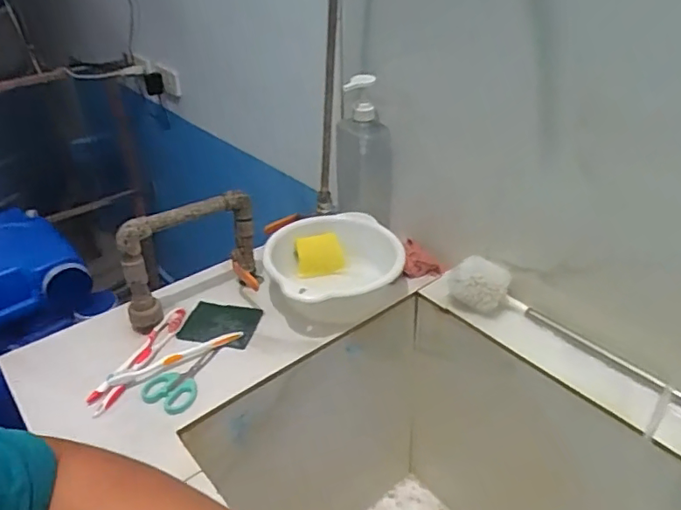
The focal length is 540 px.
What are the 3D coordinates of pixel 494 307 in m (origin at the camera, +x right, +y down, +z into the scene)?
(0.218, 0.075, 0.762)

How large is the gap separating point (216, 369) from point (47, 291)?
97.6cm

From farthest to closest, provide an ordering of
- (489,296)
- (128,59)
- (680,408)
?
(128,59)
(489,296)
(680,408)

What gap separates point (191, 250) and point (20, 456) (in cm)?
62.6

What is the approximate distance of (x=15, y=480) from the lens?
0.980 feet

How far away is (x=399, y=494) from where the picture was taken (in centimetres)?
100.2

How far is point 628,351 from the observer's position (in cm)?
69.9

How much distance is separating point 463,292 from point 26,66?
1.595 meters

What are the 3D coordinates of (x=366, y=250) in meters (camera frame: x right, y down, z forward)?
(0.043, -0.008, 0.875)

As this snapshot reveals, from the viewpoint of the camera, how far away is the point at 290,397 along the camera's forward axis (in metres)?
0.713

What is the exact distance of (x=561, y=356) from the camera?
0.751 metres

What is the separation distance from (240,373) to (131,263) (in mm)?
202

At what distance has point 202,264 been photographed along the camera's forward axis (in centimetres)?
95.6

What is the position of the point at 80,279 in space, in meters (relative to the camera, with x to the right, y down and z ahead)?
(-0.719, 0.067, 1.475)

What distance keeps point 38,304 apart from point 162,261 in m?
0.697

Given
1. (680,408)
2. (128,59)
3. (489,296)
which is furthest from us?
(128,59)

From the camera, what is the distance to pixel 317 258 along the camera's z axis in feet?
2.842

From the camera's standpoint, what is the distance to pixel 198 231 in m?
0.878

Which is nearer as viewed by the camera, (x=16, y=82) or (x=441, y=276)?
(x=441, y=276)

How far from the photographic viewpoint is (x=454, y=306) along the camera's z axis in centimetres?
81.1

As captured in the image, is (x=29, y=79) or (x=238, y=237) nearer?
(x=238, y=237)

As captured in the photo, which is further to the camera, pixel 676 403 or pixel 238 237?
pixel 238 237

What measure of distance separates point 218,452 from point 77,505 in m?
0.387
